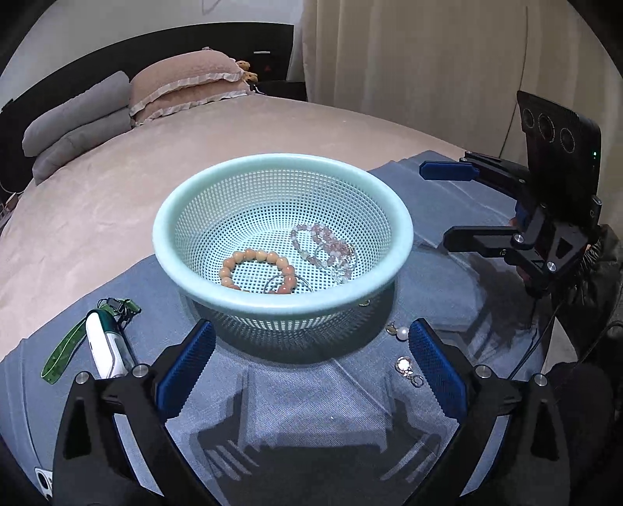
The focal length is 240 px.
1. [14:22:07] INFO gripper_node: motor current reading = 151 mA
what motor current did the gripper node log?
the gripper node logged a motor current of 151 mA.
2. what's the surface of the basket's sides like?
it's covered in lots of small holes, like a mesh.
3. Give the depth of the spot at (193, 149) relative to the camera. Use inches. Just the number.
18.5
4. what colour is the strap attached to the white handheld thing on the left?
green with black
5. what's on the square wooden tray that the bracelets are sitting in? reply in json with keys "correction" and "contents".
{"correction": "the bracelets are in a round perforated basket, not a square wooden tray", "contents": "beaded bracelets"}
